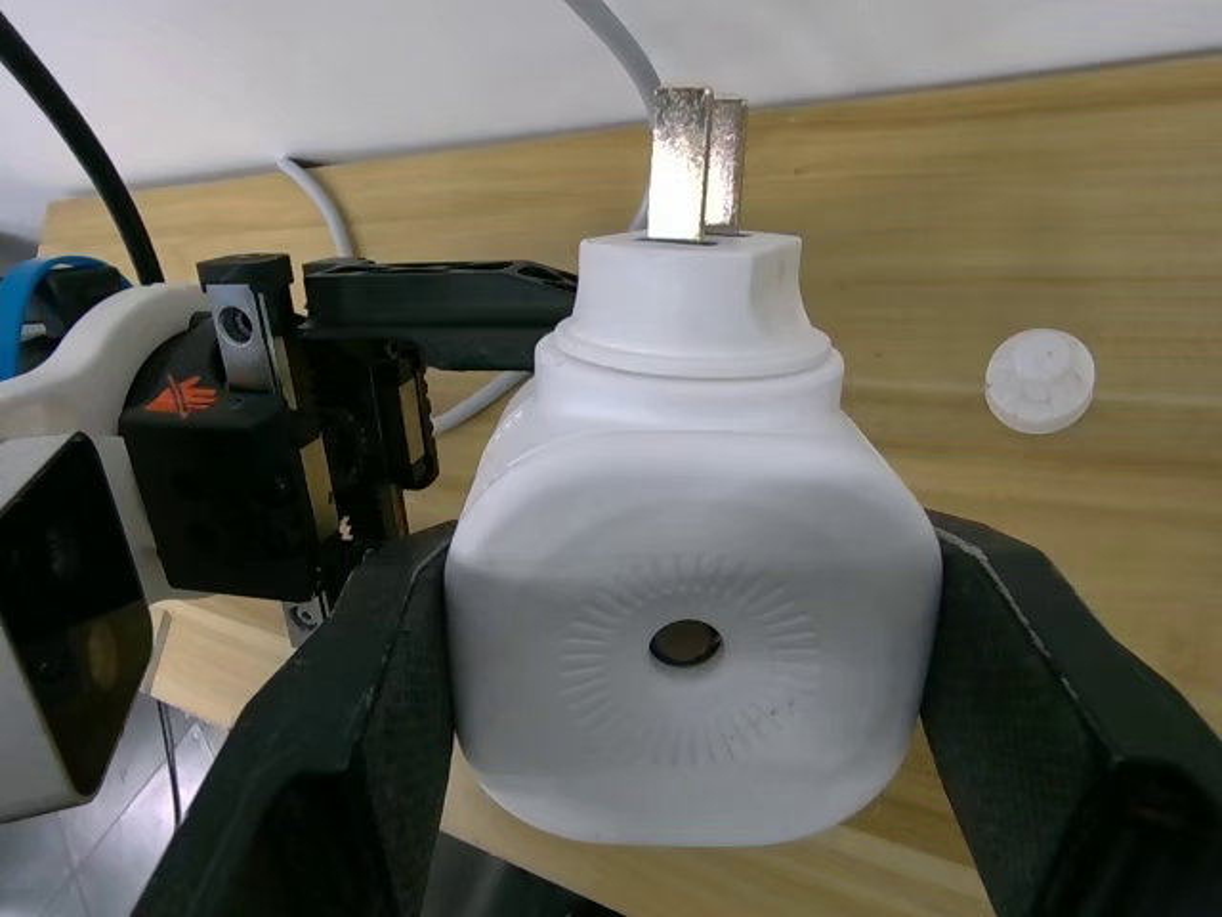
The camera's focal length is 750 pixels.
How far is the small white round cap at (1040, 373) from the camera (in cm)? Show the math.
Real size: about 3.1 cm
Edges: (1040, 329), (1040, 434)
Apparent size = 434 - 329 = 105 px
Depth = focal length * real size / apparent size = 750 * 3.1 / 105 = 22.1 cm
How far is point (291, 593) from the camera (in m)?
0.14
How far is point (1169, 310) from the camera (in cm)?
21.4
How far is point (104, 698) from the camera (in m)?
0.11
